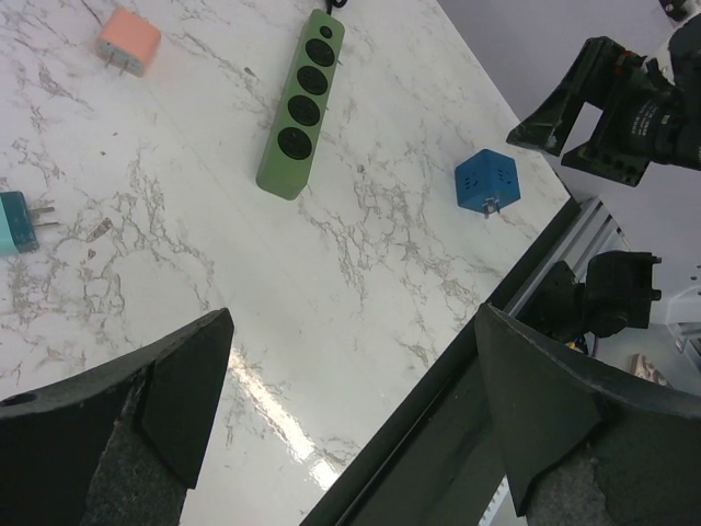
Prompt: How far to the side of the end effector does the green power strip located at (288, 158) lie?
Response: 6.6 centimetres left

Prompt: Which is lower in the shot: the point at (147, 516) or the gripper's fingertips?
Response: the point at (147, 516)

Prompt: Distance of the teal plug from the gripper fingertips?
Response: 28.5 centimetres

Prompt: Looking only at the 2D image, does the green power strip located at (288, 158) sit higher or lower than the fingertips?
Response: higher

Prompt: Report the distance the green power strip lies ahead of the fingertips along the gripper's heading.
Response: 27.5 centimetres

